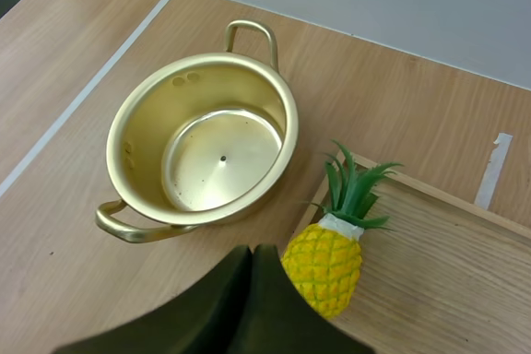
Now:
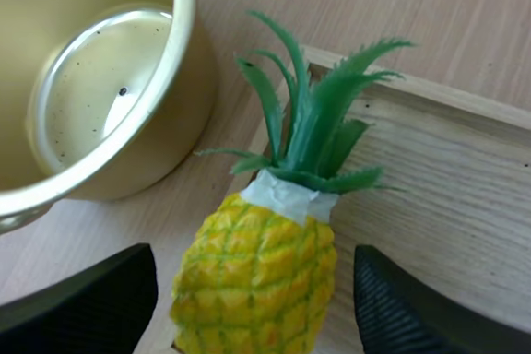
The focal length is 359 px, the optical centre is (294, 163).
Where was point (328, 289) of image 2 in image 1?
[358, 274]
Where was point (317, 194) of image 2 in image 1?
[356, 227]
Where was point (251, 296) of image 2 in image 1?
[328, 269]
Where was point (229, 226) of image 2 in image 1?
[316, 238]
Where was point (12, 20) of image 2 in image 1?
[167, 110]
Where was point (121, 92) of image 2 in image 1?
[222, 159]
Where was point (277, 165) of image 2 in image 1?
[336, 212]
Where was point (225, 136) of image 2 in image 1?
[289, 193]
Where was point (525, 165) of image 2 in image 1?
[455, 225]
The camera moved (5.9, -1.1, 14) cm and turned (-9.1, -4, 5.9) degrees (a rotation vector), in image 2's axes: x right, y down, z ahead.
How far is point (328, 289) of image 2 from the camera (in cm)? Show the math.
In image 1: (358, 274)
Lens distortion: small
Corrected for the turn = (358, 274) rotated by (9.1, 4, -5.9) degrees = (390, 207)
Shift in y = 207 - 289 = -82 px
Pixels from centre = 207 - 163 = 44 px
Depth = (focal length * move down - pixels from centre * move ahead) / shift = (359 * (-1.1) - 44 * 14) / (-82) = (-394.9 - 616) / (-82) = -1010.9 / (-82) = 12.3 cm
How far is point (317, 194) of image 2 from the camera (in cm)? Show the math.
In image 1: (356, 227)
Lens distortion: small
Corrected for the turn = (356, 227) rotated by (9.1, 4, -5.9) degrees = (384, 162)
Shift in x = 384 - 317 = 67 px
Pixels from centre = 384 - 294 = 90 px
Depth = (focal length * move right - pixels from centre * move ahead) / shift = (359 * 5.9 - 90 * 14) / 67 = (2118.1 - 1260) / 67 = 858.1 / 67 = 12.8 cm
